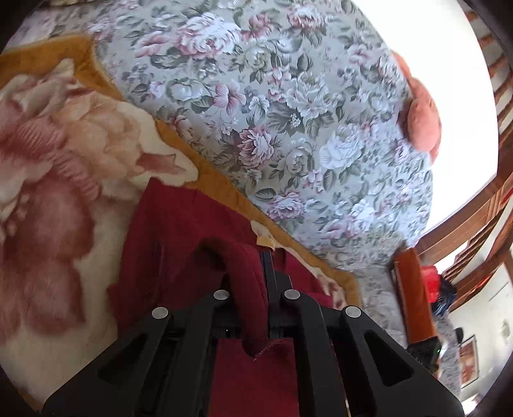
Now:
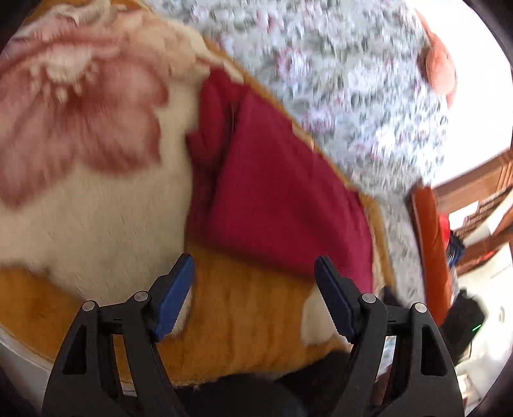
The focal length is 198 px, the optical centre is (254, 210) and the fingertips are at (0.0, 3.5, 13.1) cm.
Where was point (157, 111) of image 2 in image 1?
[79, 261]
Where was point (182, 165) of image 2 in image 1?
[103, 319]
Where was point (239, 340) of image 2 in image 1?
out of view
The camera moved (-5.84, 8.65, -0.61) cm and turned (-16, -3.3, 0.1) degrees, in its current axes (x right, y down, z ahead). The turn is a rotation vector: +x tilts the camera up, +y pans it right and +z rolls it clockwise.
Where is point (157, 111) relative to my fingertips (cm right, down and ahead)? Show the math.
Same point in image 1: (79, 261)
Lens distortion: too large to triangulate
Depth: about 13.0 cm
Right of the camera: about -7.7 cm
Down from the camera: about -7.9 cm
Offset = (right, down, depth) - fingertips = (-7.7, -7.9, 13.0) - (0.0, 3.5, 13.1) = (-7.7, -11.4, -0.1) cm
Between the fingers? no
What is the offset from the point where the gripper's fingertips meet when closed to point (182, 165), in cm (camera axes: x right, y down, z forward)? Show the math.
Same point in image 1: (103, 319)
Lens distortion: too large to triangulate
Depth: about 13.5 cm
Right of the camera: about -5.2 cm
Down from the camera: about -3.3 cm
Offset = (right, down, depth) - fingertips = (-5.2, -3.3, 13.5) - (0.0, 3.5, 13.1) = (-5.2, -6.8, 0.4) cm
Between the fingers? no
